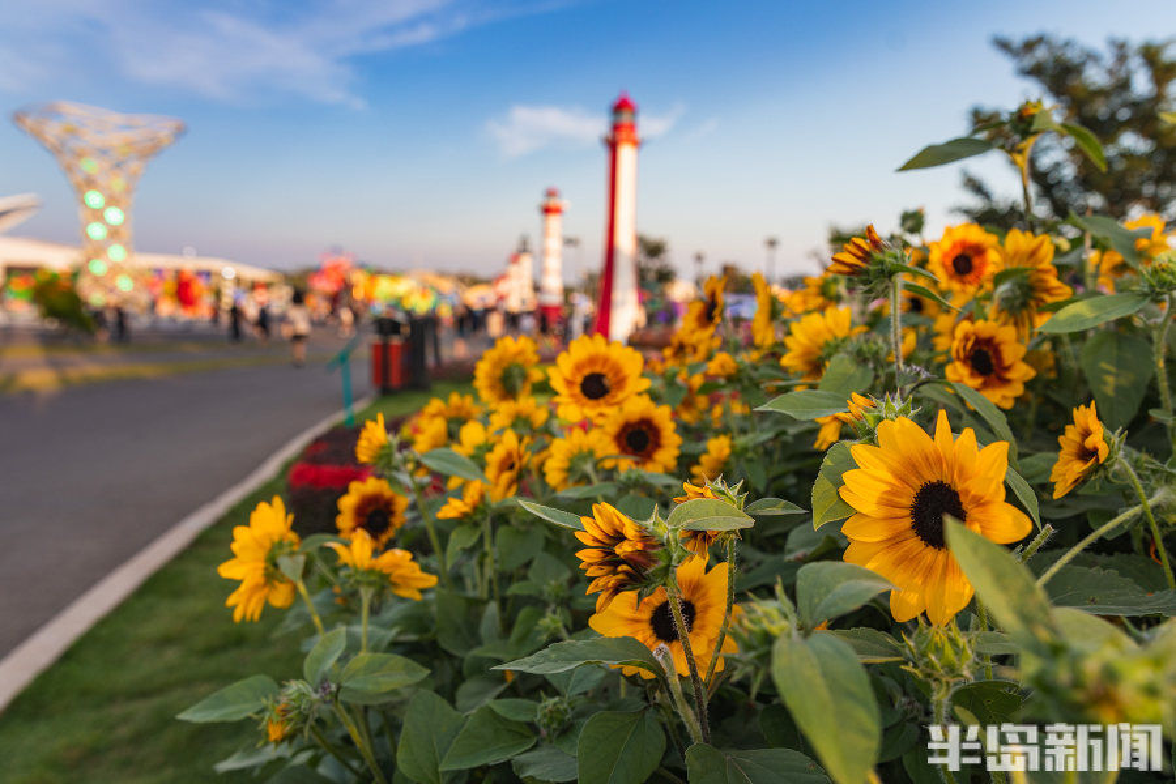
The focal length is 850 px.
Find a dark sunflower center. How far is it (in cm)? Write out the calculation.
Pixel: (934, 512)
Edge pixels: (925, 544), (944, 482)
Apparent size = √((944 - 925)² + (544 - 482)²) = 65 px
Physical size ≈ 4.3 cm
Distance = focal length · physical size / apparent size = 850 · 4.3 / 65 = 56.2 cm
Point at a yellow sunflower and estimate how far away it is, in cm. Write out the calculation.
Pixel: (921, 507)
Edge pixels: (908, 620), (942, 410)
Apparent size = √((942 - 908)² + (620 - 410)²) = 213 px
Physical size ≈ 14.1 cm
Distance = focal length · physical size / apparent size = 850 · 14.1 / 213 = 56.3 cm
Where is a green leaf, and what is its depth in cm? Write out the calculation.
Pixel: (586, 656)
Edge pixels: (494, 668), (652, 653)
Apparent size = √((652 - 494)² + (668 - 653)²) = 159 px
Physical size ≈ 10.9 cm
Distance = focal length · physical size / apparent size = 850 · 10.9 / 159 = 58.3 cm
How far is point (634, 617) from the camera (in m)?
0.69
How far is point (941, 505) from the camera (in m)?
0.56
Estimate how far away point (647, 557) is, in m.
0.56
